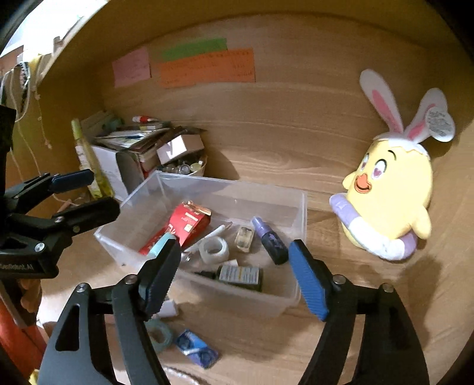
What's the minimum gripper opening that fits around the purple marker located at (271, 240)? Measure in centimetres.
2.5
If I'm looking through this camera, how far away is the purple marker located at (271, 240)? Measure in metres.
0.237
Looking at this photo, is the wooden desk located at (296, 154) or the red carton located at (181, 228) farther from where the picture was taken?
wooden desk
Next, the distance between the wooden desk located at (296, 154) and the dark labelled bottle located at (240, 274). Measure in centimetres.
24.3
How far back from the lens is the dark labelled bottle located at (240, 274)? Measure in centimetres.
18.8
